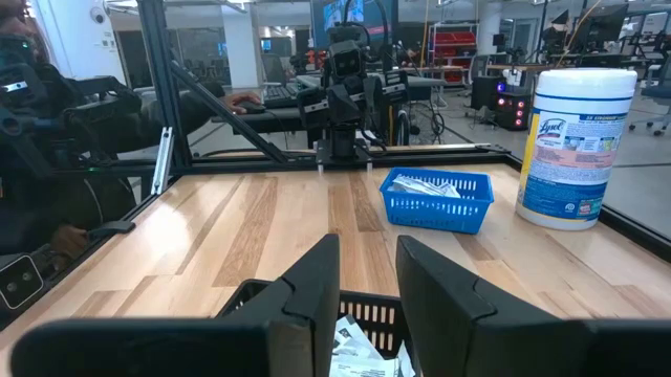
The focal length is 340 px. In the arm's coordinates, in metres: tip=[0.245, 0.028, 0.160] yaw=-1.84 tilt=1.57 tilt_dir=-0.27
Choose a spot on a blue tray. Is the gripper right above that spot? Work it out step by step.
Blue tray: at (415, 209)
Spot straight below the gripper: below the image
Error right in the image ≈ 0.094 m
Error up in the image ≈ 0.340 m
Image right, in the arm's axes = (cos(yaw), sin(yaw)) = (cos(-1.84), sin(-1.84)) = (-0.266, -0.964)
Image up, in the arm's axes = (-sin(yaw), cos(yaw)) = (0.964, -0.266)
Move = error right · image right + error up · image up = 0.094 · (-0.266, -0.964) + 0.340 · (0.964, -0.266) = (0.303, -0.181) m
New position = tip + move = (0.245, 0.028) + (0.303, -0.181) = (0.548, -0.153) m
Length of the move = √(0.303² + (-0.181)²) = 0.353 m
Lined up (within 0.02 m)? 0.353 ≥ 0.02, so no
